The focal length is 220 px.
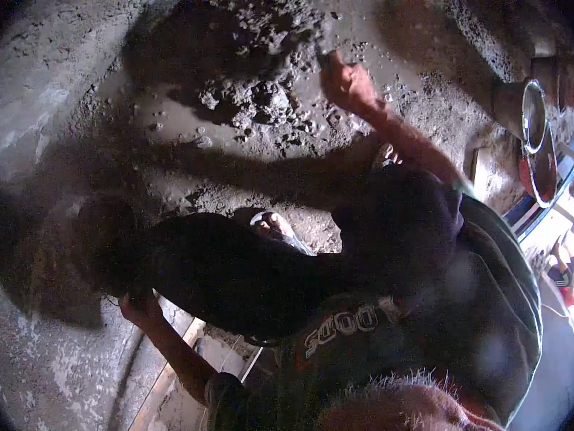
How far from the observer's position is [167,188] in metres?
0.596

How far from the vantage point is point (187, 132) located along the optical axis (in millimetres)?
503

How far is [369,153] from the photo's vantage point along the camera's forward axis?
0.534m

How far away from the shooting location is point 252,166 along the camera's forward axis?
569mm

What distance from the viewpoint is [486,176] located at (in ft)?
1.870

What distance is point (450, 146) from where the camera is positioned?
52.4cm

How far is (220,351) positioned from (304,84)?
1208mm

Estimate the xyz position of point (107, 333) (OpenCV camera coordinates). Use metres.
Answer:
(-0.561, 0.362, 0.442)

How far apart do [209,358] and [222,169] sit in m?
0.903

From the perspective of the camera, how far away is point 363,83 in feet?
0.992

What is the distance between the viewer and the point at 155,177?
1.875 feet

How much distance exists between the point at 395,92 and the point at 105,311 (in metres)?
1.038

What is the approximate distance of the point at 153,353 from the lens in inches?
22.79

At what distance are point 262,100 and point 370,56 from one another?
0.285 m

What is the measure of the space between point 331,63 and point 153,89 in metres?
0.440

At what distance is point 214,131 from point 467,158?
790 millimetres

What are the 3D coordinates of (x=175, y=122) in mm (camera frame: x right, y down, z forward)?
(-286, -243, 486)

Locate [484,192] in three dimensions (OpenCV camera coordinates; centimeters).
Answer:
(79.7, -10.4, 62.1)
